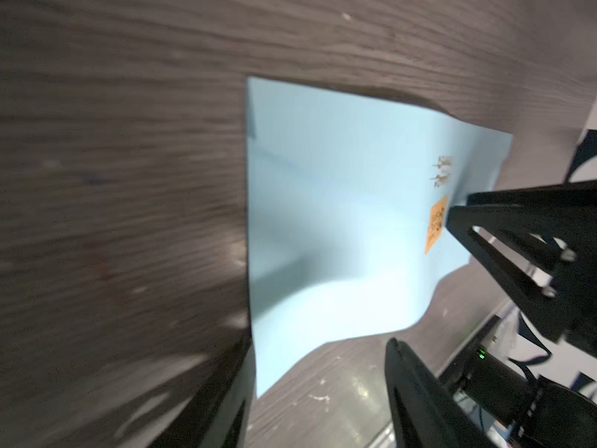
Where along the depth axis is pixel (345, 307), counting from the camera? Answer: 12.8 cm
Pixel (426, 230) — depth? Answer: 14.3 cm
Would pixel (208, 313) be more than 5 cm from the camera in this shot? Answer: yes
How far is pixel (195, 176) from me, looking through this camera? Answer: 6.7 cm
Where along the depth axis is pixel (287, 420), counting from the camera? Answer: 13.6 cm
